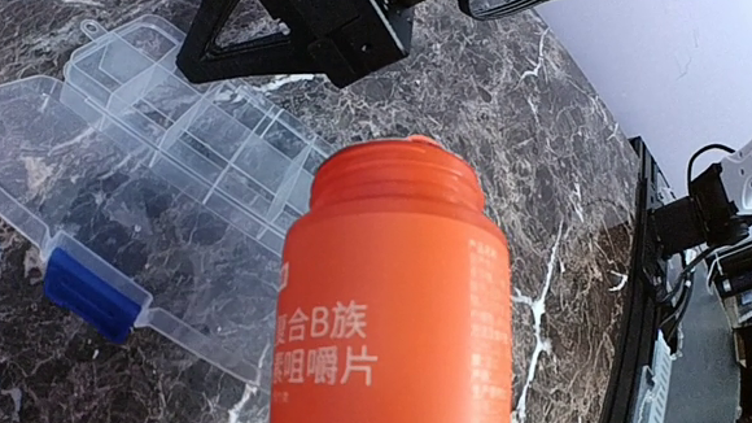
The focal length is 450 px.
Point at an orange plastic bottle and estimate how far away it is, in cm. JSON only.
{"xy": [392, 365], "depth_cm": 7.0}
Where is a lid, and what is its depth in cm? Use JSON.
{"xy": [156, 187], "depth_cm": 16.9}
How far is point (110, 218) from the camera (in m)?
0.154
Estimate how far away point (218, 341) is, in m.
0.165
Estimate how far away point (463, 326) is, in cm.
7.4
